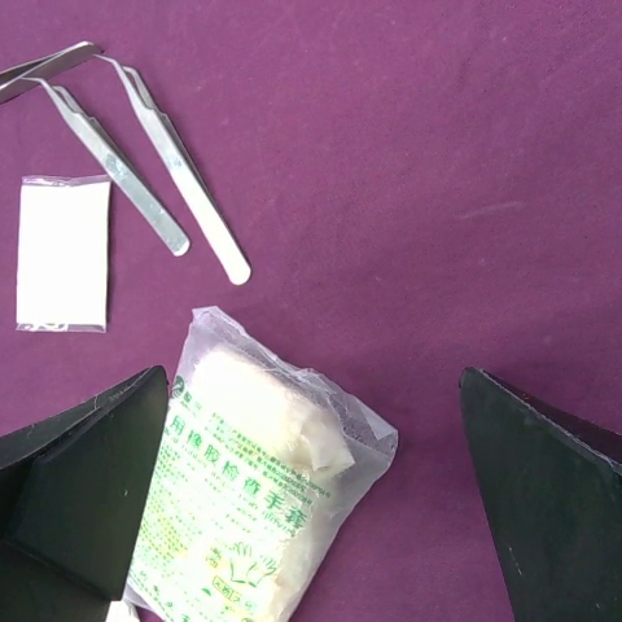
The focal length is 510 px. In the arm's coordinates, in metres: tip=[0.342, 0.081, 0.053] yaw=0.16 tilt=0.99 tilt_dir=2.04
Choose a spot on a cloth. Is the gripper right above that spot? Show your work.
Cloth: pixel (455, 184)
Where the gripper would land: (357, 373)
Error right in the picture ≈ 0.037 m
Error up in the picture ≈ 0.063 m
Picture right, in the arm's axes = (cos(yaw), sin(yaw)) = (cos(0.16), sin(0.16)) = (0.987, 0.159)
Picture up, in the arm's axes = (-sin(yaw), cos(yaw)) = (-0.159, 0.987)
Move = error right * picture right + error up * picture up = 0.037 * (0.987, 0.159) + 0.063 * (-0.159, 0.987) = (0.027, 0.068) m
Target = tip + move = (0.342, 0.081) + (0.027, 0.068) = (0.369, 0.149) m
Distance to move = sqrt(0.027^2 + 0.068^2) = 0.073 m
Lined up (within 0.02 m)? 0.073 >= 0.02, so no
